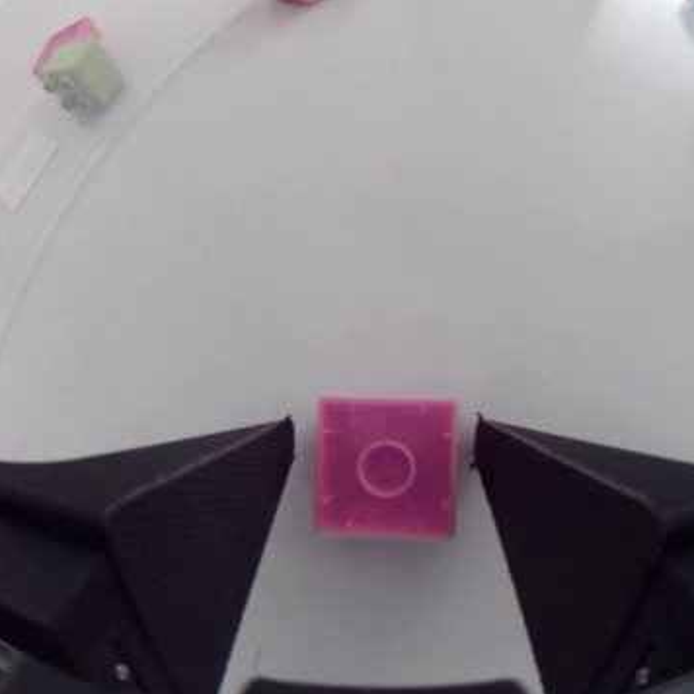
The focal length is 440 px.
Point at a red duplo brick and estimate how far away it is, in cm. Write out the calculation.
Location: (386, 466)
Endpoints: (314, 466), (456, 469)
Span in pixels = √((456 − 314)² + (469 − 466)²) = 142 px
Physical span ≈ 3.2 cm
Distance = focal length × physical span ÷ span in pixels = 440 × 3.2 ÷ 142 = 9.9 cm
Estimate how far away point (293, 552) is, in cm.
11.0
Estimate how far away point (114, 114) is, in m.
0.16
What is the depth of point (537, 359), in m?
0.12
